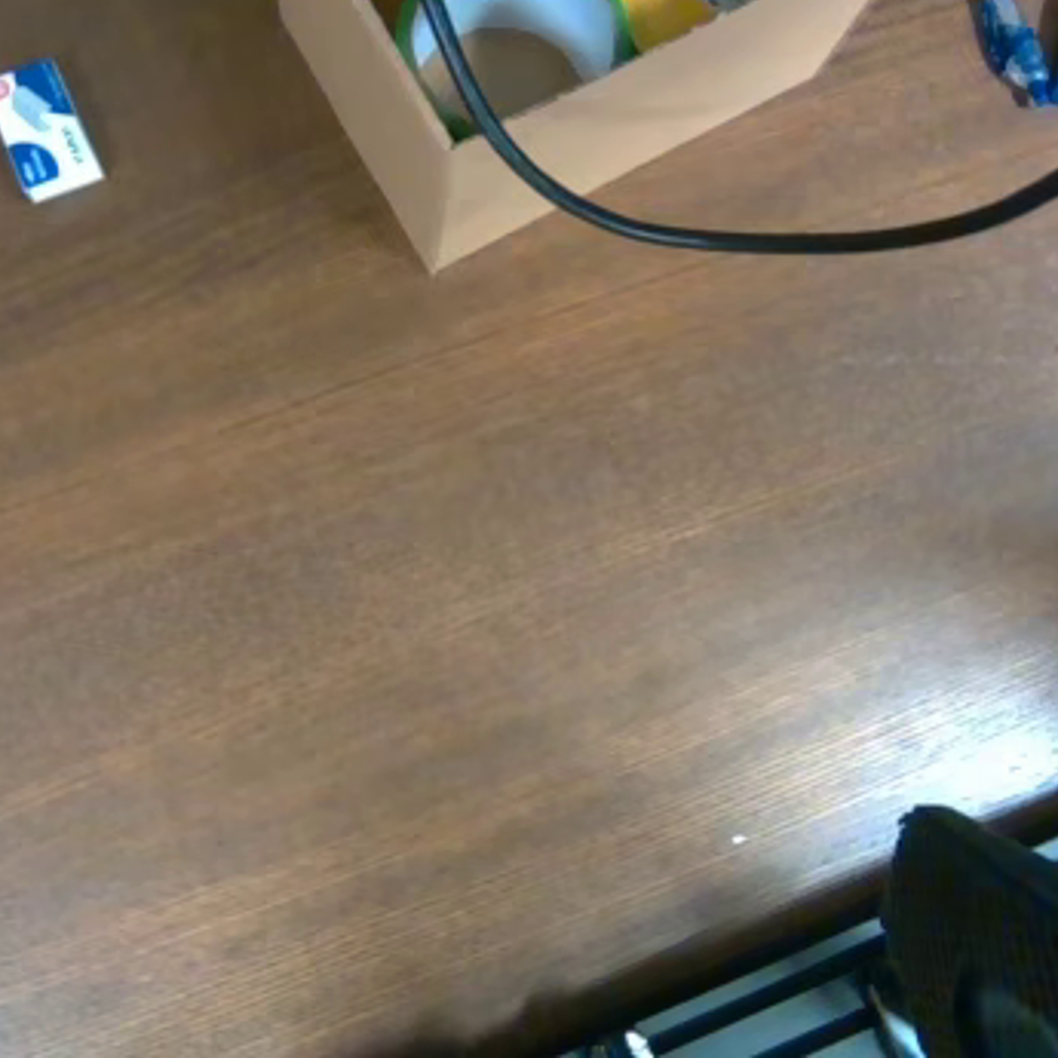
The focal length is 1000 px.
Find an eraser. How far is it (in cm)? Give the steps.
Pixel: (56, 167)
Edge pixels: (16, 68), (65, 190)
Apparent span = √((65 - 16)² + (190 - 68)²) = 131 px
Actual span ≈ 5.5 cm
Depth = focal length · actual span / apparent span = 1000 · 5.5 / 131 = 42.0 cm
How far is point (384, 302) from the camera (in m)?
0.407
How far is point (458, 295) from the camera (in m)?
0.409
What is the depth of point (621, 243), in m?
0.414
